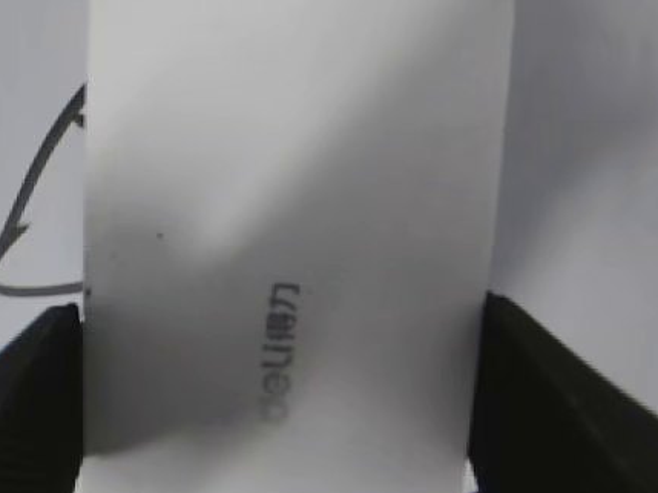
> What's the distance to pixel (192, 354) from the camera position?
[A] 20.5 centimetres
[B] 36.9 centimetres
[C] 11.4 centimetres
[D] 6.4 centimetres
[C]
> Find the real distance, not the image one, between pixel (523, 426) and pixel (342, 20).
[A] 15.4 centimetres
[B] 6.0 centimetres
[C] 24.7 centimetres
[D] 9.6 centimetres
[B]
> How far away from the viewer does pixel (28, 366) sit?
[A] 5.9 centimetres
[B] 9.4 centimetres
[B]
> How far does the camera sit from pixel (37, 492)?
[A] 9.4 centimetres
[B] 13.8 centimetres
[A]
